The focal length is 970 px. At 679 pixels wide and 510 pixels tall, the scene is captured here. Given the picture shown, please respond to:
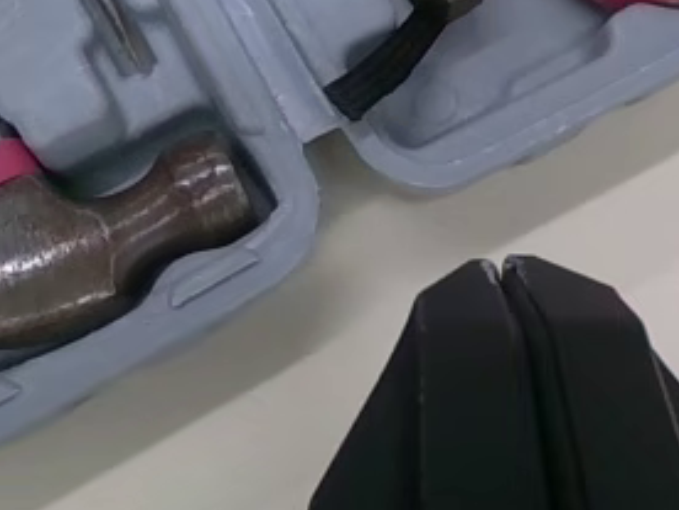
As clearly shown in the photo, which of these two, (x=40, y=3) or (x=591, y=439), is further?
(x=40, y=3)

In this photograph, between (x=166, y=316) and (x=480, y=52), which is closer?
(x=166, y=316)

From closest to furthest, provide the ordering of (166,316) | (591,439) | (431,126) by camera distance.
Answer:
(591,439)
(166,316)
(431,126)

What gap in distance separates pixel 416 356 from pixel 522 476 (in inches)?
0.57

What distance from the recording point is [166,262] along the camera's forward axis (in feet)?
0.529

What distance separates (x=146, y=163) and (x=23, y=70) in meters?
0.026

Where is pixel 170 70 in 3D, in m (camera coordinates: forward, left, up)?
(0.171, 0.030, 0.033)

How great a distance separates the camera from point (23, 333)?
0.516ft

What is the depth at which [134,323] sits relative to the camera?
0.155 meters

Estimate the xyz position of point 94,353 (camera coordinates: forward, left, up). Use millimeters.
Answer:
(153, 37, -15)

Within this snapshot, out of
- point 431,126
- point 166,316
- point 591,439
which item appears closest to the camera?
point 591,439

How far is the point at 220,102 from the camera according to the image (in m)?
0.164

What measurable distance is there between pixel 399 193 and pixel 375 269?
15 mm

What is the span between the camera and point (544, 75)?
0.575ft

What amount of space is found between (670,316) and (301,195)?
7.1 cm

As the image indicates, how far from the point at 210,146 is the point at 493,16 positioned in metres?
0.061

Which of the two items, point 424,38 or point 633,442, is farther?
point 424,38

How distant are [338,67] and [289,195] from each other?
2.5 centimetres

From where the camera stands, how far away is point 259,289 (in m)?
0.154

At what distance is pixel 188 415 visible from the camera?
172 millimetres

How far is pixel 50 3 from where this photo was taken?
6.73 inches

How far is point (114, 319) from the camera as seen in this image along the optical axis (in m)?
0.160

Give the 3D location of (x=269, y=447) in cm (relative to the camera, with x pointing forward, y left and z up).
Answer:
(17.0, 1.2, -3.3)
